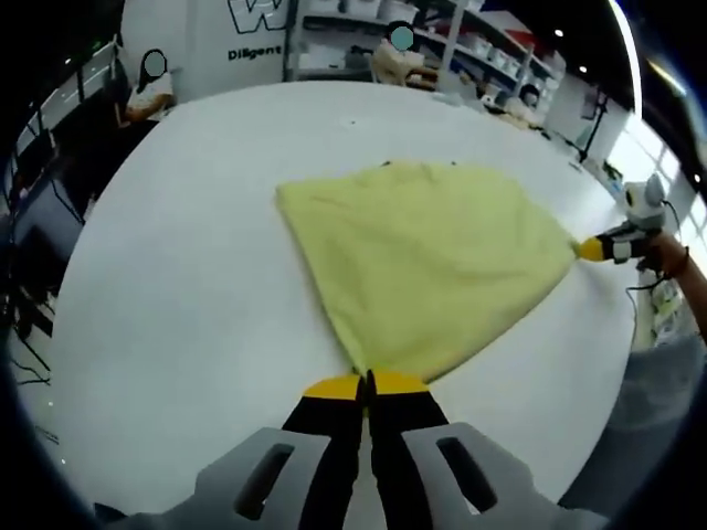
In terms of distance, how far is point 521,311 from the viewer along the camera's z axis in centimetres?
16.1

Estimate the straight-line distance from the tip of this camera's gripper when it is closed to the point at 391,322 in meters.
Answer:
0.030

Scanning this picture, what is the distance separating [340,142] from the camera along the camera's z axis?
1.019 feet

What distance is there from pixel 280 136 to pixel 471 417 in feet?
1.327

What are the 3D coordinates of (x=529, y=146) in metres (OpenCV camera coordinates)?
(0.657, -0.453, 0.636)

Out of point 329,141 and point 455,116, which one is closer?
point 329,141

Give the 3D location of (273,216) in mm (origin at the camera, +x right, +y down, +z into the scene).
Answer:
(-76, -42, 198)

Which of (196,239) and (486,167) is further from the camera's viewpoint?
(486,167)

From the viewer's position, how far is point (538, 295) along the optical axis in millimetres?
173

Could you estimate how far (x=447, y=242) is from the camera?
0.191m

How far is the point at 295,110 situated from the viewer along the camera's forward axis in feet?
1.333

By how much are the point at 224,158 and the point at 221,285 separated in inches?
8.28

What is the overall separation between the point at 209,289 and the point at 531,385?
0.255m

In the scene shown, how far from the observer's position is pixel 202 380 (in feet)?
0.352

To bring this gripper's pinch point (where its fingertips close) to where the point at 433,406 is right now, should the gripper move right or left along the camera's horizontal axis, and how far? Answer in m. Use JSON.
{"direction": "right", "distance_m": 0.031}

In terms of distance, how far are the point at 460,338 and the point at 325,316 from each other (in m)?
0.089

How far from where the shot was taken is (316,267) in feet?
0.530

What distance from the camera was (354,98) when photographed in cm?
52.0

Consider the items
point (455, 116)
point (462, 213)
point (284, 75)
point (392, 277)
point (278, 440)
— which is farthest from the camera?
point (284, 75)

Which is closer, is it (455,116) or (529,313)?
(529,313)

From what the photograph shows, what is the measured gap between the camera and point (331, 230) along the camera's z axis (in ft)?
0.593

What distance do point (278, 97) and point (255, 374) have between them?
25.67 inches

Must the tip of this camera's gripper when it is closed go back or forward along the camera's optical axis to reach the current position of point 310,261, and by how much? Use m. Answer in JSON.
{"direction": "forward", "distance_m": 0.042}

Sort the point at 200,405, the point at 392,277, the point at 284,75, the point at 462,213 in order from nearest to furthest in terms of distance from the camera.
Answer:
the point at 200,405 < the point at 392,277 < the point at 462,213 < the point at 284,75

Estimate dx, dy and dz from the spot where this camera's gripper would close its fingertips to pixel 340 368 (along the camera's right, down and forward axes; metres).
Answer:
(-0.008, 0.010, 0.004)

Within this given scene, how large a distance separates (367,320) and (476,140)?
1.746ft

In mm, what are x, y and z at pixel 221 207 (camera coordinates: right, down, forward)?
(-135, -57, 199)
